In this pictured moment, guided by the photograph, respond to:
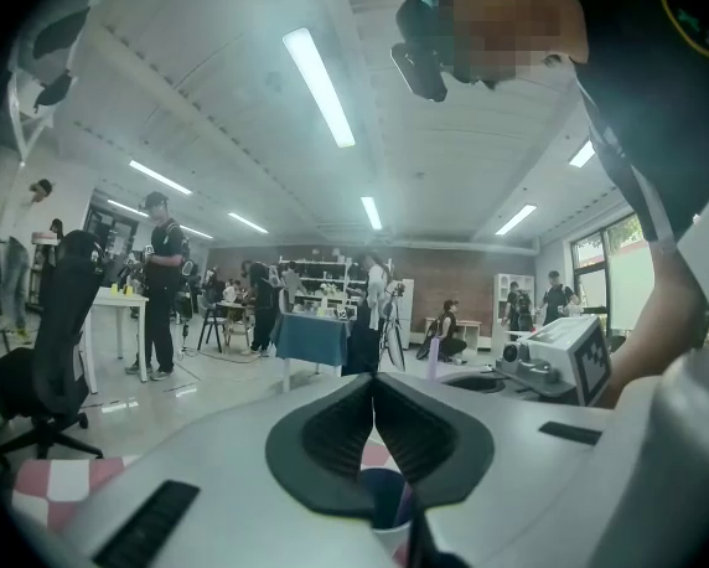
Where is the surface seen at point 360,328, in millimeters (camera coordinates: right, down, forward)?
(47, 389, 1624)

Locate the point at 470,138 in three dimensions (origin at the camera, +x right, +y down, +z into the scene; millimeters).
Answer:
(1302, -1692, 1601)

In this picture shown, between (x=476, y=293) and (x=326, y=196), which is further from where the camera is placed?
(x=476, y=293)

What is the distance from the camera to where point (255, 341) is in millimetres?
2469

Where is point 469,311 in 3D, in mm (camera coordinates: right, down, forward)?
(2714, 666, 3963)

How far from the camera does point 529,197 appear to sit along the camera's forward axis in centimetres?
223.8

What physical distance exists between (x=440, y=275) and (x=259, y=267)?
3.80 metres

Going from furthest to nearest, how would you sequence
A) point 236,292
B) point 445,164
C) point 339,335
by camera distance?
point 236,292
point 445,164
point 339,335

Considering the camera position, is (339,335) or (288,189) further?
(288,189)

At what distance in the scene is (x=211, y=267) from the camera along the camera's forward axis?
5283 millimetres

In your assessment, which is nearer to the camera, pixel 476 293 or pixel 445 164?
pixel 445 164

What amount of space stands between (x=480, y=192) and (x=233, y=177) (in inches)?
167.79

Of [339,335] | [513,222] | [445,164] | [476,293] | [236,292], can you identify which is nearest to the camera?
[339,335]

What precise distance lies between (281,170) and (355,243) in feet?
7.91

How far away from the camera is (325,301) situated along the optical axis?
214.8 cm

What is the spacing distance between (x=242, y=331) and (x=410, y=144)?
3470mm

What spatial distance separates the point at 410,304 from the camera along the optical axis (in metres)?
4.00

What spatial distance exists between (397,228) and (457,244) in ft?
5.06

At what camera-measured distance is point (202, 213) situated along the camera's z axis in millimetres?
4118

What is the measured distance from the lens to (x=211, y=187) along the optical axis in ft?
10.15

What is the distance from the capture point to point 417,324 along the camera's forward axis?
4.19 meters

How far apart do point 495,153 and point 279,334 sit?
314.0cm

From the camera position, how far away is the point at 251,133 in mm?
1873
